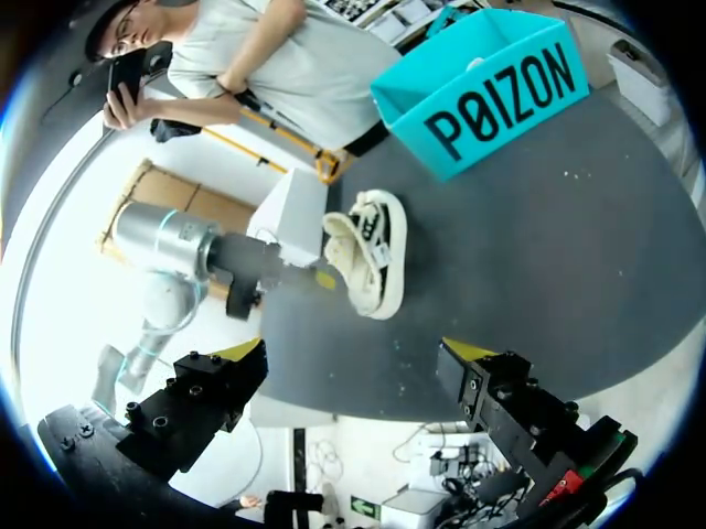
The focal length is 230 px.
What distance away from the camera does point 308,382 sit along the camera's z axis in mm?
483

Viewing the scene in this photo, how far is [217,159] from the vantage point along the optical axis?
1.775 m

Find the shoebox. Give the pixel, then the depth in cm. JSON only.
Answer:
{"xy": [485, 88], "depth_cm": 22.6}

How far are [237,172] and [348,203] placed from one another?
175.8 cm

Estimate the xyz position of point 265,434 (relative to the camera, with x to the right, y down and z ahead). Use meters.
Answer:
(-0.643, 1.290, 1.284)

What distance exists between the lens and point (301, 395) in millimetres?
485

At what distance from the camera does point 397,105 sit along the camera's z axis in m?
0.500

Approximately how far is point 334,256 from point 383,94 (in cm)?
42.7

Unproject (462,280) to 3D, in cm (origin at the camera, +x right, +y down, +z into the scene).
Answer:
(15.8, 2.8, 30.7)

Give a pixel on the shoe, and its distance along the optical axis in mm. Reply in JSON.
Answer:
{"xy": [371, 255], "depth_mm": 366}

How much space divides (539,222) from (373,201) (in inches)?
11.67

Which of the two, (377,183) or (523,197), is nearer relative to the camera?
(523,197)

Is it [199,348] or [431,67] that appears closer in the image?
[431,67]

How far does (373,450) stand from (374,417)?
3.506 feet

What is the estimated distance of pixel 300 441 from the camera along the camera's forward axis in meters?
1.396

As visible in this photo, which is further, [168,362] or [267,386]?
[168,362]

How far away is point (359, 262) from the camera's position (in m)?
0.407

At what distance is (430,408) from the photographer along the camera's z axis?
26.4 cm

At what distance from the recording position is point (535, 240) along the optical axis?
0.773 feet
